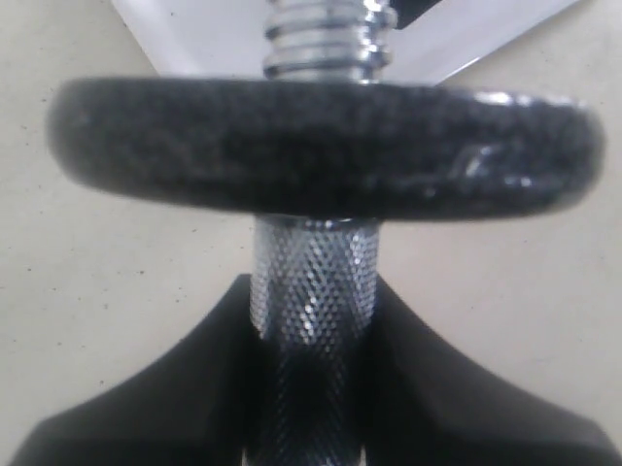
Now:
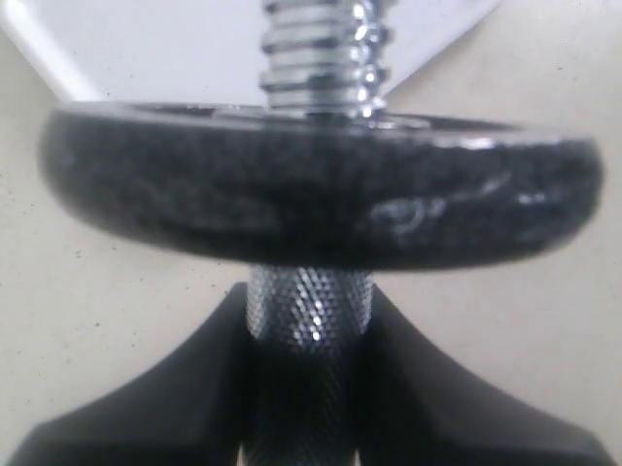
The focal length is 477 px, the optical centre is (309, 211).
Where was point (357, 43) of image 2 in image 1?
moved
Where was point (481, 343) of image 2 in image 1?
[555, 372]
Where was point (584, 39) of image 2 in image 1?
out of view
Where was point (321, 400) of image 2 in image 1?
moved
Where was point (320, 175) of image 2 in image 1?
moved
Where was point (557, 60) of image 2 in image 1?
out of view
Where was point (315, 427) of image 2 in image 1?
moved
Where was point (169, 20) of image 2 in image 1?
out of view
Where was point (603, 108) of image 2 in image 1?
out of view
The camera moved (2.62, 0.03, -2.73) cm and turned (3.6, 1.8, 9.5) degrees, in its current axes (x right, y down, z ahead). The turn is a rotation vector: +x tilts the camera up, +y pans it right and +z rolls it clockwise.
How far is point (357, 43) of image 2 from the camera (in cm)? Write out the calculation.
Match in image 1: it moved, so can't triangulate
Estimated depth: about 9.2 cm
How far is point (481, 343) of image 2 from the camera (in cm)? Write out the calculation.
Match in image 1: (555, 372)
Lens distortion: small
Corrected for the turn = (555, 372) rotated by (-3.6, -1.8, -9.5) degrees = (567, 361)
Disparity in x = 567 - 481 = 86 px
Pixels from centre = 567 - 309 = 258 px
Depth = (focal length * move right - pixels from centre * move ahead) / disparity = (477 * 2.62 - 258 * (-2.73)) / 86 = (1249.74 - (-704.34)) / 86 = 1954.08 / 86 = 22.7 cm
